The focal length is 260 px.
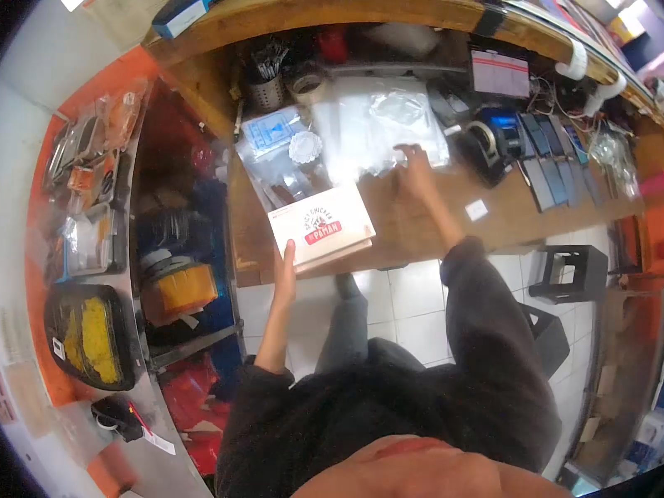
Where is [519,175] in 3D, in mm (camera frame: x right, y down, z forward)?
(546, -214, 580)

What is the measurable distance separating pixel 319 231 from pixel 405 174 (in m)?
0.22

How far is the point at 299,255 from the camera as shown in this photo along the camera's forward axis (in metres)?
0.46

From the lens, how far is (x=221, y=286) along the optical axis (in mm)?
1300

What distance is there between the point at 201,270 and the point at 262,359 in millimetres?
962

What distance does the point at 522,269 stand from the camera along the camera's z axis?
134.4cm

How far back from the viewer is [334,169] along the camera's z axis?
0.58 m

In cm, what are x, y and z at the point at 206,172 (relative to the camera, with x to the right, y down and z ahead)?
(-71.7, -42.6, 127.8)

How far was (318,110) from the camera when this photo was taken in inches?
23.59

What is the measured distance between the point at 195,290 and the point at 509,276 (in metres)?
1.89

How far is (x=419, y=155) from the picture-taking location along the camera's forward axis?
48.8 cm

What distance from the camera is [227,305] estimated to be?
1315mm

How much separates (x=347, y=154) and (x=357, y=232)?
0.23 metres

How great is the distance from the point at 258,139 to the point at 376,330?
3.732 ft

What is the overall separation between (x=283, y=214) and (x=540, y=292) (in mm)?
1684

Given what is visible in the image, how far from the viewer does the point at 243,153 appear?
592 mm

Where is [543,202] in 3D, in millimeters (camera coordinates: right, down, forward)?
(630, -137, 564)

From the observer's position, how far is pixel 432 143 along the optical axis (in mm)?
557
